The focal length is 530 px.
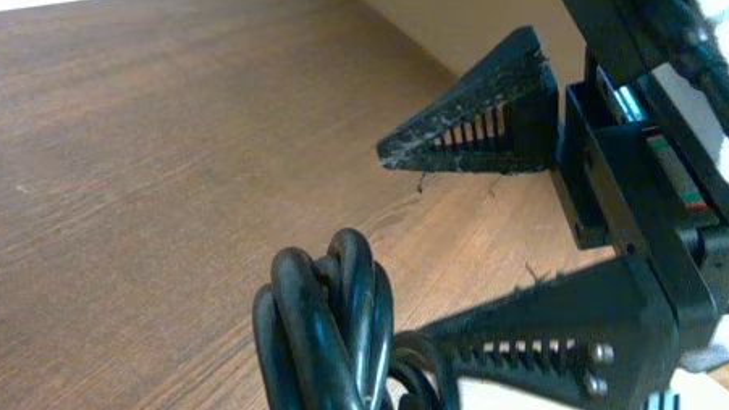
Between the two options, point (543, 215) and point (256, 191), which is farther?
point (543, 215)

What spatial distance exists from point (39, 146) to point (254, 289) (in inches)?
8.41

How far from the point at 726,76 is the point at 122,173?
17.74 inches

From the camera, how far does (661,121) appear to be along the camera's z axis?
15.9cm

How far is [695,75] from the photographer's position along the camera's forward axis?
4.65 inches

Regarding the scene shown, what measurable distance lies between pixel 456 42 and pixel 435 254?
49.2 cm

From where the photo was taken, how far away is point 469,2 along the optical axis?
2.938 feet

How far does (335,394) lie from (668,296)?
98 mm

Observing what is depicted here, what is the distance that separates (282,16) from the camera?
0.780 meters

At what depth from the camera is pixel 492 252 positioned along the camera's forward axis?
2.087 feet

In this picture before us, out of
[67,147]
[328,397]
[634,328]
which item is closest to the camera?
[328,397]

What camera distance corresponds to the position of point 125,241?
1.367ft

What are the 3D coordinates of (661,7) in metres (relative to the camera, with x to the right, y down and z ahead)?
(0.066, -0.044, 0.118)

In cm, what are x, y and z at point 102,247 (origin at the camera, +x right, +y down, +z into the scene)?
(-20.2, 3.3, 40.4)

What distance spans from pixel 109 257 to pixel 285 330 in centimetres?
37.4

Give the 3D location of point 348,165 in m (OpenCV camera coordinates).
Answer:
(-0.019, -0.046, 0.619)

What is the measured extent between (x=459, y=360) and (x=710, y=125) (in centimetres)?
10.0

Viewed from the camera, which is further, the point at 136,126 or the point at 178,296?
the point at 136,126

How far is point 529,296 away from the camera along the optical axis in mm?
146

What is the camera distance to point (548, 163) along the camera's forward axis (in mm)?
238

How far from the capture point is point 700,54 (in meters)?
0.117

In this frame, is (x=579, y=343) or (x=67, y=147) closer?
(x=579, y=343)

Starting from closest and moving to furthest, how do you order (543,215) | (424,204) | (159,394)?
(159,394), (424,204), (543,215)
